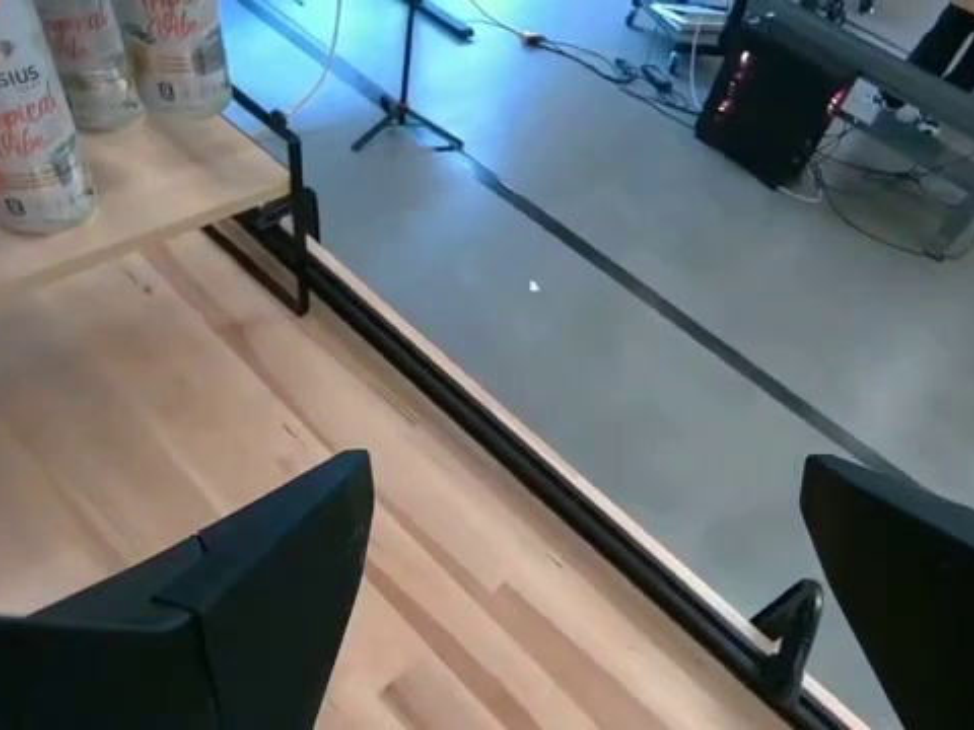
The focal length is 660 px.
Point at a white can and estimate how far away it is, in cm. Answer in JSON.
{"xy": [167, 67], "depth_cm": 40.2}
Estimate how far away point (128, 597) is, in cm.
6.0
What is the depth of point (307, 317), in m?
0.599
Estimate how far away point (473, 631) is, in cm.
44.9
